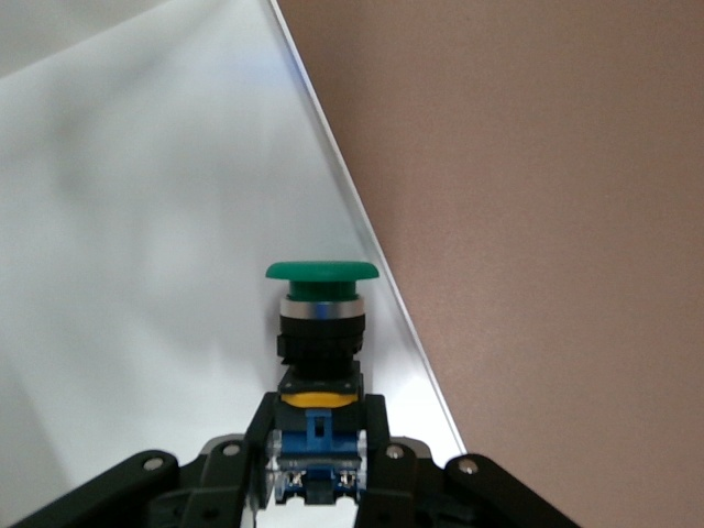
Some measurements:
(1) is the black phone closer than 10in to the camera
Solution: Not in view
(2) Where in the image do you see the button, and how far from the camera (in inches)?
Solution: (x=319, y=330), 5.3in
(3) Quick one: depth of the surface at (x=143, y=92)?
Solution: Approx. 6.8in
